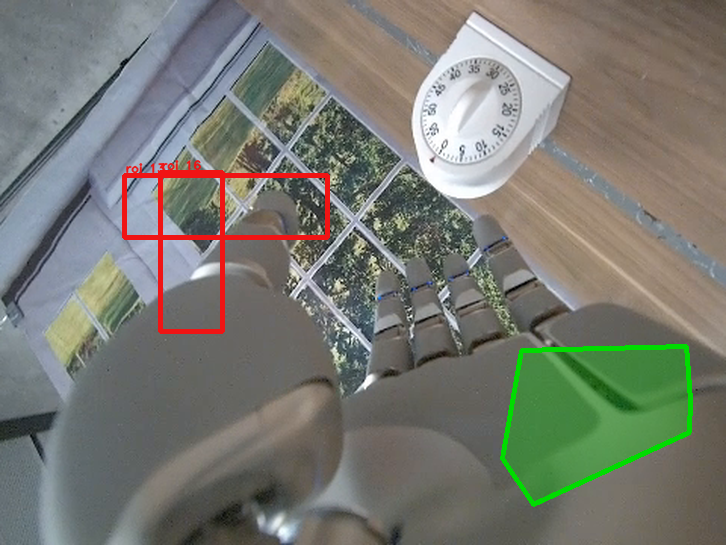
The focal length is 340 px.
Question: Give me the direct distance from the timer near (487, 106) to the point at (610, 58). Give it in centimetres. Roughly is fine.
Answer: around 7 cm

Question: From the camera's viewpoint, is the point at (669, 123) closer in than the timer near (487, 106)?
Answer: yep

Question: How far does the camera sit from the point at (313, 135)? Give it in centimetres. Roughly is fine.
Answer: around 66 cm

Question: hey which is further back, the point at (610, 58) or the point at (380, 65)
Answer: the point at (380, 65)

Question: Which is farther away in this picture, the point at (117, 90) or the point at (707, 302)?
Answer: the point at (117, 90)

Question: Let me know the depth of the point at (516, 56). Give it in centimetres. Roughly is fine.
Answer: around 21 cm

